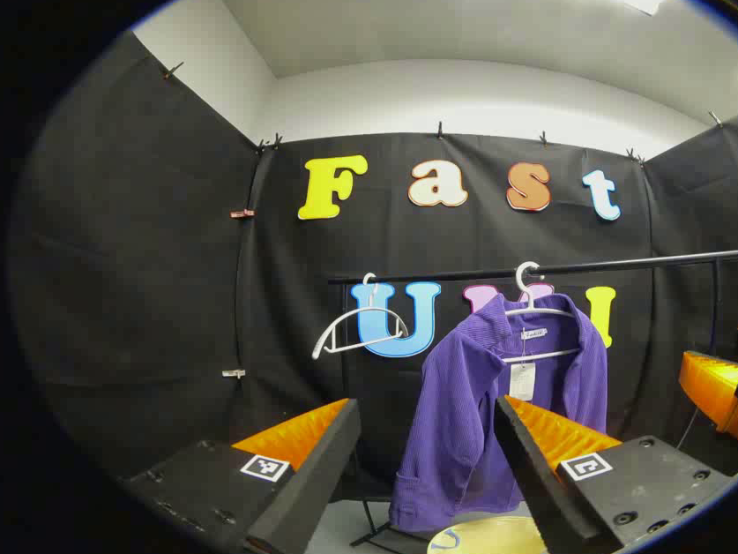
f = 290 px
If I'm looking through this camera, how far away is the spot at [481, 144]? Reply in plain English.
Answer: The camera's distance to the spot at [481, 144] comes out to 101.7cm.
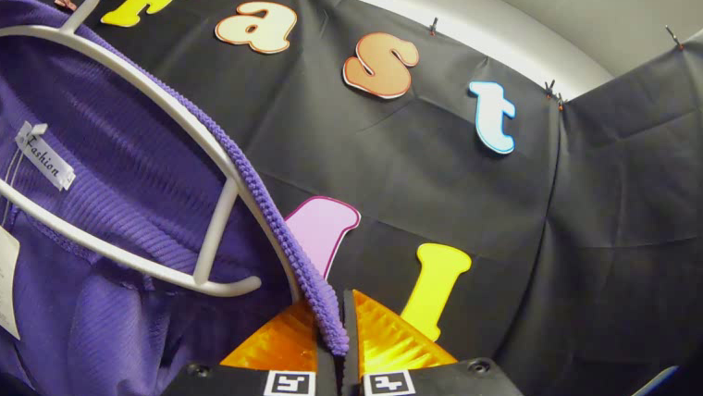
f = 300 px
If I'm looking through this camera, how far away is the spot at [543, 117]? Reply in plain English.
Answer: The camera's distance to the spot at [543, 117] comes out to 89.5cm.
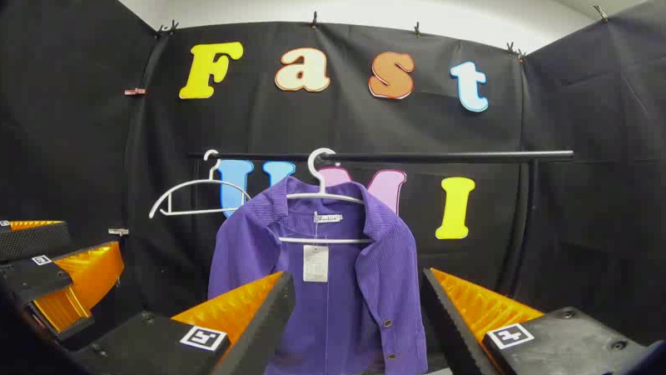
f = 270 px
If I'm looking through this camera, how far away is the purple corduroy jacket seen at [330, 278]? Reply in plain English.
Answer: The camera's distance to the purple corduroy jacket seen at [330, 278] comes out to 53.9cm.
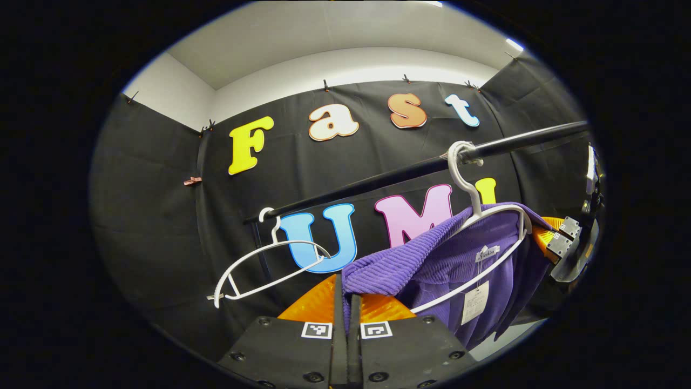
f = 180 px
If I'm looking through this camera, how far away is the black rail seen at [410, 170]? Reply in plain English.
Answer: The camera's distance to the black rail seen at [410, 170] comes out to 19.2cm.
